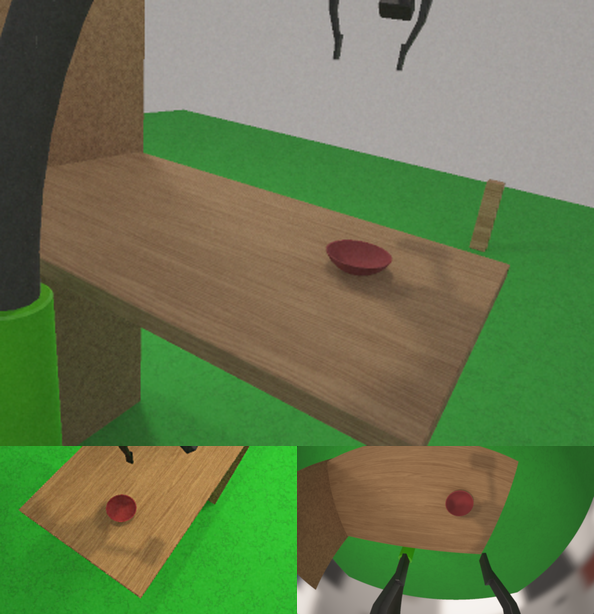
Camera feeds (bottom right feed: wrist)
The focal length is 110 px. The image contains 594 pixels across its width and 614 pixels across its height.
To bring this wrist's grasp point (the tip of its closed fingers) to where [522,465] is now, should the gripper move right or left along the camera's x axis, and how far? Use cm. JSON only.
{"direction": "right", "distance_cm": 95.8}

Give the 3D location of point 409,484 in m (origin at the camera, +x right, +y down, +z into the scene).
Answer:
(-0.137, -0.172, 0.354)

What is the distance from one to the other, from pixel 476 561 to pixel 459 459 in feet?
6.55

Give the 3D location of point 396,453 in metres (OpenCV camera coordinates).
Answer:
(-0.176, -0.270, 0.278)

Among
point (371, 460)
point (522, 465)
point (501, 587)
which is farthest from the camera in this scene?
point (522, 465)

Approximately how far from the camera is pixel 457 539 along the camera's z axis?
52.2cm

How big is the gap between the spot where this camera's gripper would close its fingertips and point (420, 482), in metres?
0.32

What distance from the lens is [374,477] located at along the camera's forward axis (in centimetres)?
32.3

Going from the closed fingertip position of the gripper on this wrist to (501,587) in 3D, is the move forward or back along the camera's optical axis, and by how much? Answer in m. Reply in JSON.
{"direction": "back", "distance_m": 0.042}

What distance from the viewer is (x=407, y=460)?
0.30 m

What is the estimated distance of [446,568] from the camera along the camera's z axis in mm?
2169

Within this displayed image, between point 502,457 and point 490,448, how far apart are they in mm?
876

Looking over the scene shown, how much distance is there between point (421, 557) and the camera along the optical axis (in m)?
1.94

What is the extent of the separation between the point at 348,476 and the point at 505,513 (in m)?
1.67

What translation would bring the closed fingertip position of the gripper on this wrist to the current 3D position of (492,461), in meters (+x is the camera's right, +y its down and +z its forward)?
(0.170, -0.278, 0.167)

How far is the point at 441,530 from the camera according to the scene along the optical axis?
488 millimetres

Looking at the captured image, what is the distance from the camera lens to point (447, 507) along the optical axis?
15.37 inches

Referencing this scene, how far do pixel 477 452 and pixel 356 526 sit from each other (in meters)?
0.71

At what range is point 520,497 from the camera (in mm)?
1166

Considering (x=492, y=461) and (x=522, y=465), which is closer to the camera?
(x=492, y=461)

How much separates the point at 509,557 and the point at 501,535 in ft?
2.66

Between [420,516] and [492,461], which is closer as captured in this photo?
[492,461]

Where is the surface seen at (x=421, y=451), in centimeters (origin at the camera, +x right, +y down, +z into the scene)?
(-8.2, -26.6, 28.1)

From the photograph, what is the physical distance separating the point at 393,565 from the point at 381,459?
2402 millimetres

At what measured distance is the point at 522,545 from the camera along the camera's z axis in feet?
5.75

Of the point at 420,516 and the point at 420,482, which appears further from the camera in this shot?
the point at 420,516

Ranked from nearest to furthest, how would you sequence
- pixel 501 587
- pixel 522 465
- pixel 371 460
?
pixel 501 587 → pixel 371 460 → pixel 522 465
